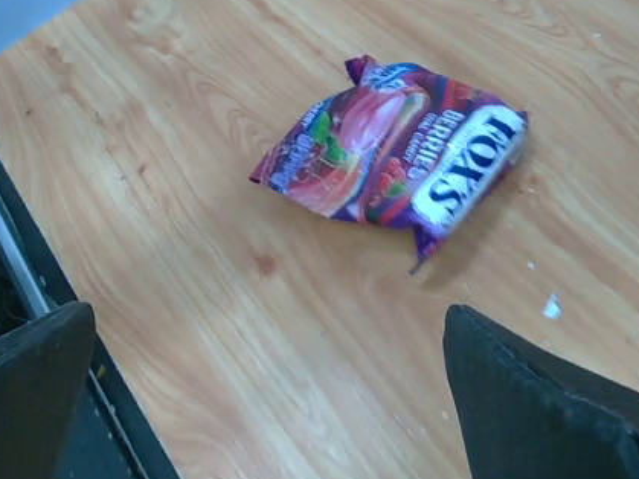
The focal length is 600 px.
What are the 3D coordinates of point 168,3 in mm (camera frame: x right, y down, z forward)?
(-134, -209, 519)

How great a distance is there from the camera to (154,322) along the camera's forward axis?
0.381 m

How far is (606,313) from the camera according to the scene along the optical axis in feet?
1.102

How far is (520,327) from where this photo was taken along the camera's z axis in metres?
0.340

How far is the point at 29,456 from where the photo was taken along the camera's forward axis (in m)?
0.111

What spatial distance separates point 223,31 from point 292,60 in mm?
73

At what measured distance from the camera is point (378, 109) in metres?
0.373

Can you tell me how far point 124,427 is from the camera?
355 mm

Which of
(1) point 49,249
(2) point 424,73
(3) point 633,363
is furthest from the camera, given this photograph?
(1) point 49,249

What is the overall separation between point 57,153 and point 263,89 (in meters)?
0.173

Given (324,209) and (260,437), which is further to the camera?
(324,209)

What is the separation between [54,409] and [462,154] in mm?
270

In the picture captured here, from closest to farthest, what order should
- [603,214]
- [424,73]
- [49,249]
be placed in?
[603,214] → [424,73] → [49,249]

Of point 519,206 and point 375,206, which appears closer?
point 375,206

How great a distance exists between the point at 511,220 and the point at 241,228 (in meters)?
0.174

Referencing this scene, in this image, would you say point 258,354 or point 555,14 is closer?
point 258,354

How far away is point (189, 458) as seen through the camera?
1.109 feet

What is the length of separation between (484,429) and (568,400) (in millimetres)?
37

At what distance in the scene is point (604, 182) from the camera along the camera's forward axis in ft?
1.218

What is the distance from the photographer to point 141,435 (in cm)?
35.1

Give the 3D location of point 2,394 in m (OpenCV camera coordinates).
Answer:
(-0.055, 0.027, 0.100)

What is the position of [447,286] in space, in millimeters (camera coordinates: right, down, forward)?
(76, 28, 359)

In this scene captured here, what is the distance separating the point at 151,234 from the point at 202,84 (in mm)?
134
